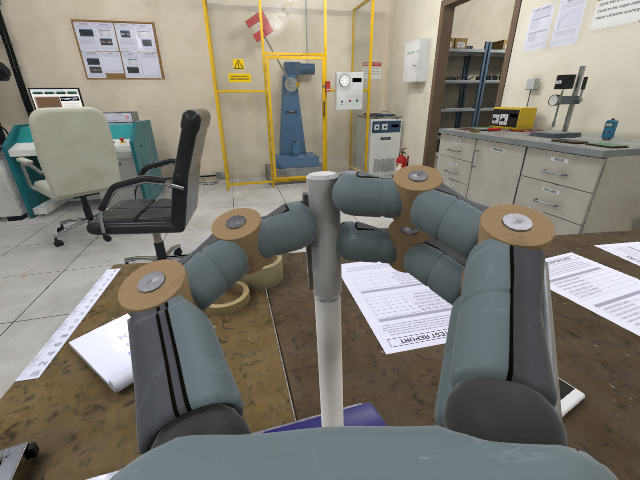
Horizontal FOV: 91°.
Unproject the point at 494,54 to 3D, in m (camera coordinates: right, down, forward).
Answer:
(2.712, -2.883, 4.929)

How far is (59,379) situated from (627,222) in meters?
2.542

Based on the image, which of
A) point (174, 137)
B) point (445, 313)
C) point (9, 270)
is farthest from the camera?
point (174, 137)

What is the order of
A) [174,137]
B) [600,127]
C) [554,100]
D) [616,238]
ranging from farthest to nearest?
[174,137] > [600,127] > [554,100] > [616,238]

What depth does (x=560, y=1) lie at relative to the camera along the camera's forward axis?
231.8cm

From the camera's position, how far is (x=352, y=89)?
13.354 feet

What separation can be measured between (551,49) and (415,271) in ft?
10.666

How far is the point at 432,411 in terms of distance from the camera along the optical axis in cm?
39.7

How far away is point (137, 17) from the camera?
3.881 m

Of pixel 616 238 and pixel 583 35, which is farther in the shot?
pixel 583 35

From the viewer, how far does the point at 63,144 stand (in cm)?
237.2

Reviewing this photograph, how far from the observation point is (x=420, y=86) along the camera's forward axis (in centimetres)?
413.4

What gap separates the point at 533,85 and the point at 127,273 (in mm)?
3111

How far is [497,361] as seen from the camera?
0.048 metres

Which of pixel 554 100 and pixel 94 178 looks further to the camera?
pixel 94 178

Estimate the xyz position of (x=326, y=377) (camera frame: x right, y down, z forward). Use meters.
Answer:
(0.003, 0.056, 0.129)

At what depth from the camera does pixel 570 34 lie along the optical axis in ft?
7.462

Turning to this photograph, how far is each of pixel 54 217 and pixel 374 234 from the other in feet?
14.212

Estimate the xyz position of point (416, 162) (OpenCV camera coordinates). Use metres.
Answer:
(1.348, -1.083, 4.431)

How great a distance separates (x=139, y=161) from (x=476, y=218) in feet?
13.149

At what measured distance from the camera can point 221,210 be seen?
3510mm

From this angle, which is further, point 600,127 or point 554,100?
point 600,127

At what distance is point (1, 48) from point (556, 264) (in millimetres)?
5656
